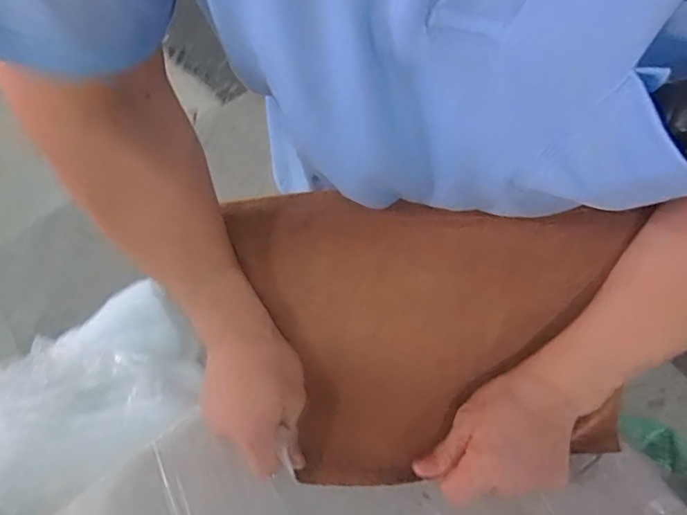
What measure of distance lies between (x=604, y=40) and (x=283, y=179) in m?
0.418

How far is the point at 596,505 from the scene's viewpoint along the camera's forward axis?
462 mm

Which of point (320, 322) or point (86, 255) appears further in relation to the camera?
point (86, 255)

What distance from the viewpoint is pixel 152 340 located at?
112.5cm

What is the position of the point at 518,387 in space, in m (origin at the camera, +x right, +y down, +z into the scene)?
(0.142, 0.106, 0.435)

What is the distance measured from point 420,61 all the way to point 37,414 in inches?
34.63

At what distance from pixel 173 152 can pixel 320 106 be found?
0.137 meters

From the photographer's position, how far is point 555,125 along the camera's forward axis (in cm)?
23.2

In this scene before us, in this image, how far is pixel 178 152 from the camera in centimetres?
35.4

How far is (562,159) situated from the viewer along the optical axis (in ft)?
0.817

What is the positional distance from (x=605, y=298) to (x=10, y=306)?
145.3 centimetres

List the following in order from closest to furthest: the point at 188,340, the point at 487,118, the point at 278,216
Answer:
1. the point at 487,118
2. the point at 278,216
3. the point at 188,340

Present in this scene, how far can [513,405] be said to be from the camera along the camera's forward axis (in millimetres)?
428

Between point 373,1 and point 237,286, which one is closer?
point 373,1

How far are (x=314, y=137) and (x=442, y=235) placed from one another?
14.2cm

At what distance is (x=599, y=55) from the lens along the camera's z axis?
0.197 meters

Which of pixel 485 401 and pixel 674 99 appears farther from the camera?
pixel 485 401

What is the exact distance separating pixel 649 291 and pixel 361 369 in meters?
0.227

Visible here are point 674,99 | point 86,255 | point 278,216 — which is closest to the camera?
point 674,99

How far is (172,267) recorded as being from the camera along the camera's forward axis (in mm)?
375

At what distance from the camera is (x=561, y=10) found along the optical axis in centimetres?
19.1

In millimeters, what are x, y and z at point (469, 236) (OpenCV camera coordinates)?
(90, -15, 386)

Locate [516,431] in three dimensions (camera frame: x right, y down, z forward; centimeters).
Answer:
(13.4, 13.5, 41.5)
